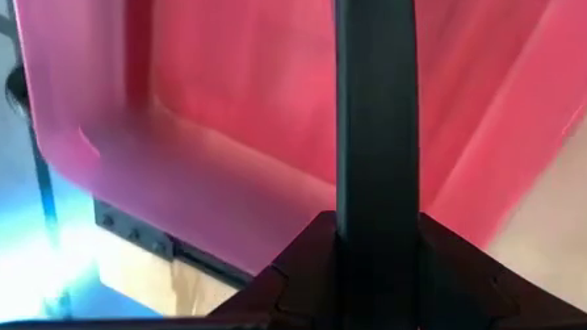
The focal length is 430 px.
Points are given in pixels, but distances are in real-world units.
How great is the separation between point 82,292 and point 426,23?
262.1 cm

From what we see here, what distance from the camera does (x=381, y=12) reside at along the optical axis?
8.1 cm

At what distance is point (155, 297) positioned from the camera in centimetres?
36.9

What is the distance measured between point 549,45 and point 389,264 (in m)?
0.127

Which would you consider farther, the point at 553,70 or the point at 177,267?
the point at 177,267

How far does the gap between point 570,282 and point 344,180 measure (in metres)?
0.189

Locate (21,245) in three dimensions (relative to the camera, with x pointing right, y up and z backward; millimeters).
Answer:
(-1413, -417, -2363)

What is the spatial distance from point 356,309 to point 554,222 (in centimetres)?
15.7

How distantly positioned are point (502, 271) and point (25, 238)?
8.735ft

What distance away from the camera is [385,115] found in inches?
3.19

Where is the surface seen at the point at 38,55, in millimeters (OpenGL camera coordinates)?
(-109, 47, -192)

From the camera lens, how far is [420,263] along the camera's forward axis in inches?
3.36

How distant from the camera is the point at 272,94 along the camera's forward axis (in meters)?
0.218

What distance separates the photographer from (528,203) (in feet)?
0.631

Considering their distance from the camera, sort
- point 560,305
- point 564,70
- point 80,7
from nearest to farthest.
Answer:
point 560,305 < point 564,70 < point 80,7

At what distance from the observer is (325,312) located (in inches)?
2.62

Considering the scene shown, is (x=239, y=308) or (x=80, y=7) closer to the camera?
(x=239, y=308)

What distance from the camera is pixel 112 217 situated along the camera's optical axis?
289 mm

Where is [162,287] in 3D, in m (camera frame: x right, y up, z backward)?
(-0.105, -0.098, -0.356)

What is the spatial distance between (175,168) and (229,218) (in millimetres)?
41

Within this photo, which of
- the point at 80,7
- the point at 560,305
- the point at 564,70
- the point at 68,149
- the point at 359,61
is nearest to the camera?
the point at 560,305

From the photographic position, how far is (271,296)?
0.065 m

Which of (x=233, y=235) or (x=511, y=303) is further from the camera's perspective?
(x=233, y=235)
